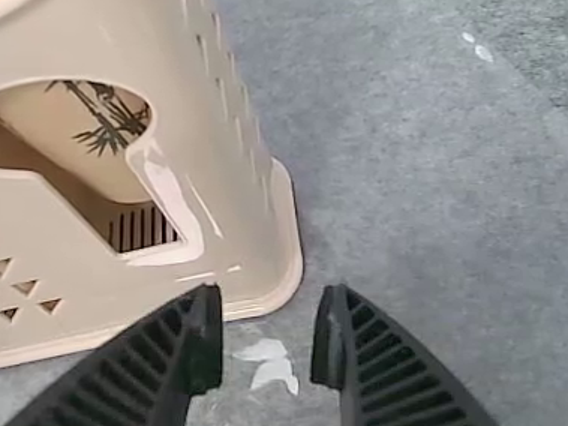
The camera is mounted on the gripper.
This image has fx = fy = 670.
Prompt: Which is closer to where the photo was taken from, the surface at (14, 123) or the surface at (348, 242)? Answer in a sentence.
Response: The closer one is the surface at (14, 123).

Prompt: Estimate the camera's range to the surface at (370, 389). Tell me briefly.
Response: 10.5 cm or so.

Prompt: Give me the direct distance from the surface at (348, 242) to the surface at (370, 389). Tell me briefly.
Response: Around 16.1 cm.

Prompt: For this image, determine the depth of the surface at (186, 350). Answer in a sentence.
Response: It's about 11.5 cm away.

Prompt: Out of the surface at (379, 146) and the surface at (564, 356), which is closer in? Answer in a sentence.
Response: The nearer one is the surface at (564, 356).

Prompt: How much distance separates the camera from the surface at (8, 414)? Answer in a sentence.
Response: The camera is 26.2 cm from the surface at (8, 414).

